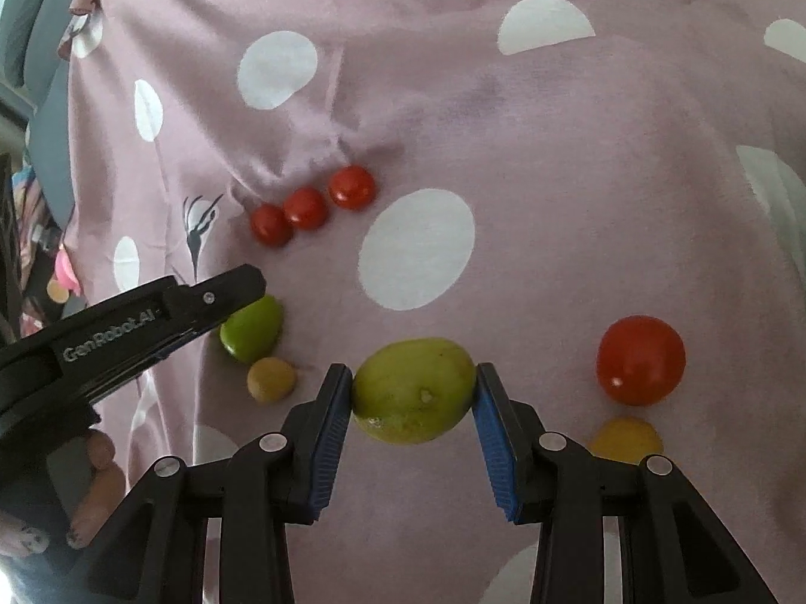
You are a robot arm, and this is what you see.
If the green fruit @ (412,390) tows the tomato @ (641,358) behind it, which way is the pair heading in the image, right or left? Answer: left
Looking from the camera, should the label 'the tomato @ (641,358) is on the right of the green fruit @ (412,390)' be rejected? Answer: no
